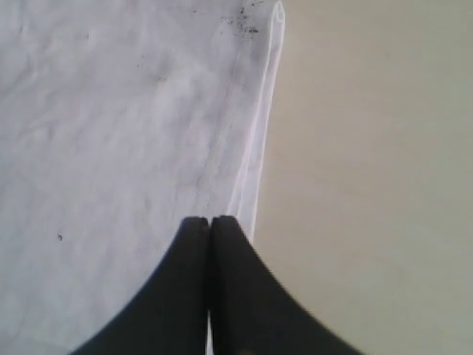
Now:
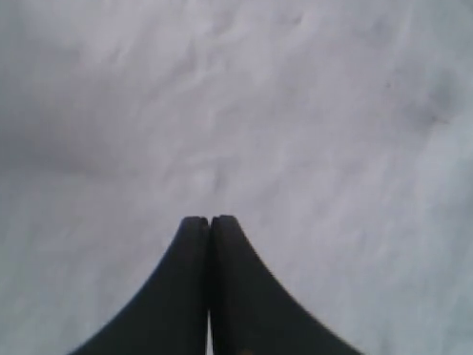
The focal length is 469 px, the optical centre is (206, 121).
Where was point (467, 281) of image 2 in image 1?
[181, 158]
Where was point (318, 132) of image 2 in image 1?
[101, 96]
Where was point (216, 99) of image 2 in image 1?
[44, 88]
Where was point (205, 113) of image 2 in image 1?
[38, 97]
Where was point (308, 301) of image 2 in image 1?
[103, 187]
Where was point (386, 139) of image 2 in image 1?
[137, 93]
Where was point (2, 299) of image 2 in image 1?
out of view
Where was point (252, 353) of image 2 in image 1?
on the gripper
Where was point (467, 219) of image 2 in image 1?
[179, 127]
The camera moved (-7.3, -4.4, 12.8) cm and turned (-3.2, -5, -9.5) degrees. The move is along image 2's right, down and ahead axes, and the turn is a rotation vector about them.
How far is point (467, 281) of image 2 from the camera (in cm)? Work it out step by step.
Same point in image 1: (181, 158)
Lens distortion: small
Corrected for the turn = (181, 158) rotated by (3.2, 5, 9.5) degrees = (218, 131)
Disparity in x = 218 - 467 = -249 px
Pixels from centre = 218 - 206 = 12 px
Depth = (focal length * move right - pixels from centre * move ahead) / disparity = (469 * (-7.3) - 12 * 12.8) / (-249) = (-3423.7 - 153.6) / (-249) = -3577.3 / (-249) = 14.4 cm
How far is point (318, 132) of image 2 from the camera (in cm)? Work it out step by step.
Same point in image 1: (101, 96)
Lens distortion: small
Corrected for the turn = (101, 96) rotated by (3.2, 5, 9.5) degrees = (150, 57)
Disparity in x = 150 - 318 = -168 px
Pixels from centre = 150 - 206 = -56 px
Depth = (focal length * move right - pixels from centre * move ahead) / disparity = (469 * (-7.3) - (-56) * 12.8) / (-168) = (-3423.7 - (-716.8)) / (-168) = -2706.9 / (-168) = 16.1 cm
